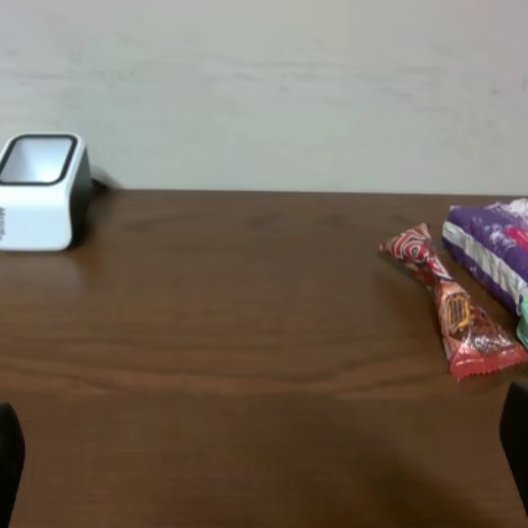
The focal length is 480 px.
(1) Please say if the red packet near <483, 349> is on the left or right of the tool. Tell me briefly.
Solution: Easy: right.
